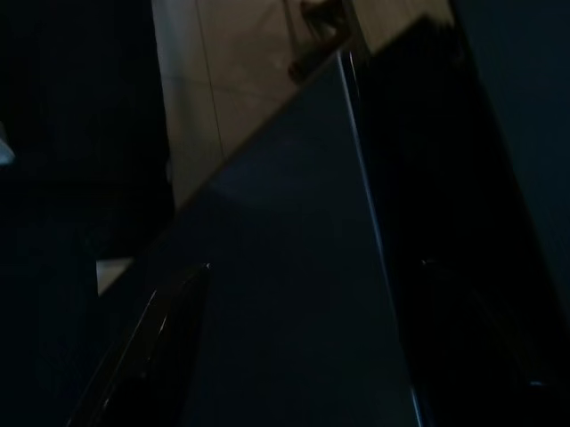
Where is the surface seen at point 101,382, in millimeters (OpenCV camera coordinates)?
(-32, 31, 64)

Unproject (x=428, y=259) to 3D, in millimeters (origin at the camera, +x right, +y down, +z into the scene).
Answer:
(50, 17, 126)

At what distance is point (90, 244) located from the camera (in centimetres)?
80.7

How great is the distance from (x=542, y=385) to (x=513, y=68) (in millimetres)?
96

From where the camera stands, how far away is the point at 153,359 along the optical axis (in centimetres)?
7.0

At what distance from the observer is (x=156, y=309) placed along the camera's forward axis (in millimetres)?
81

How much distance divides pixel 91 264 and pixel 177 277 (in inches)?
32.03

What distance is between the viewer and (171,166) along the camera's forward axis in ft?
3.160

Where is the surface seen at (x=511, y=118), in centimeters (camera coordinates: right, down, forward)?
(7.3, -2.9, 11.5)

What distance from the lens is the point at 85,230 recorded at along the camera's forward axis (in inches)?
31.89

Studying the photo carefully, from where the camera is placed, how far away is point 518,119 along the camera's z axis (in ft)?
0.373

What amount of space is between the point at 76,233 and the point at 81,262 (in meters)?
0.066

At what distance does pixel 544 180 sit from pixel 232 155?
0.175 meters

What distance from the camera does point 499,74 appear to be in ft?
0.388

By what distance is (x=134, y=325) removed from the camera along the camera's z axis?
74 mm

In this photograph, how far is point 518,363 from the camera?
6.6 cm
